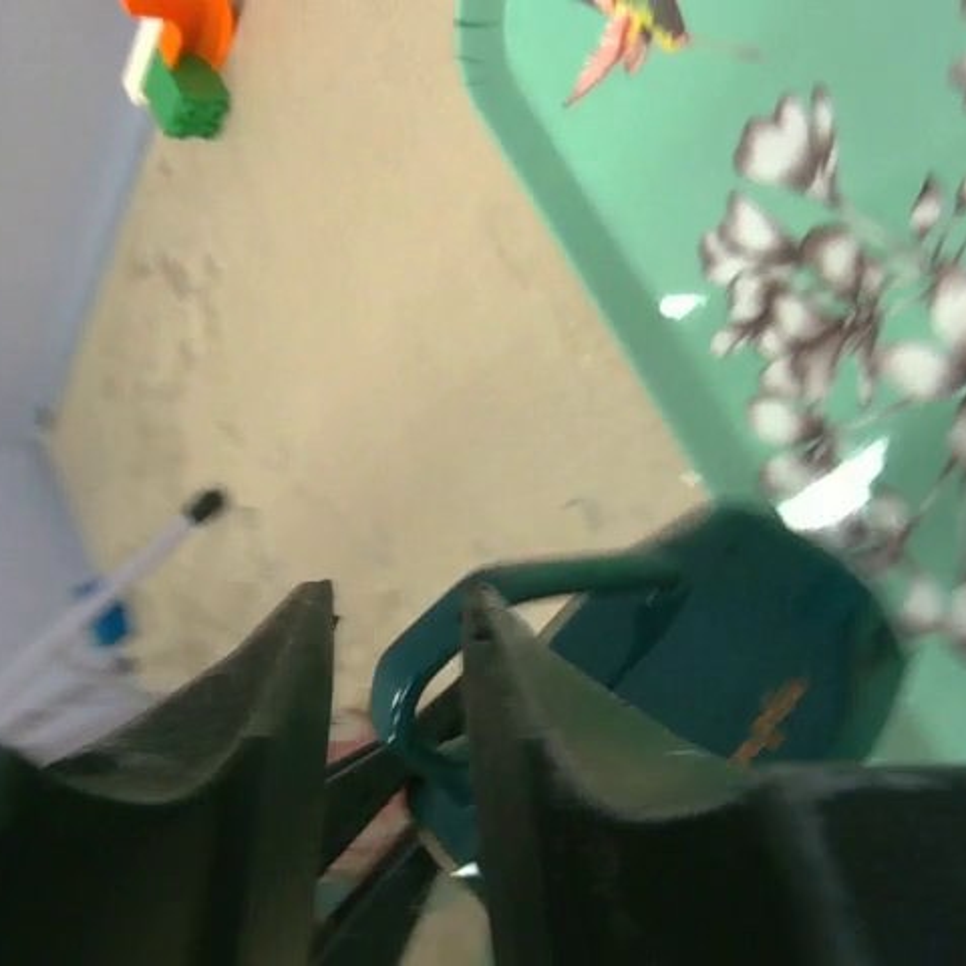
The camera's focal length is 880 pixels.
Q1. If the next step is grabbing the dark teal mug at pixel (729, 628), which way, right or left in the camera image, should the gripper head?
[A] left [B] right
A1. B

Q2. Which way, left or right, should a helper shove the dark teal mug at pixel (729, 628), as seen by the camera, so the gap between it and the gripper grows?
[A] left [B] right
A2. B

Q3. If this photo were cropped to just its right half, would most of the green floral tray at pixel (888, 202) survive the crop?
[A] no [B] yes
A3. B

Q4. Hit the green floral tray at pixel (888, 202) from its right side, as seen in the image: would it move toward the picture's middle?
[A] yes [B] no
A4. A

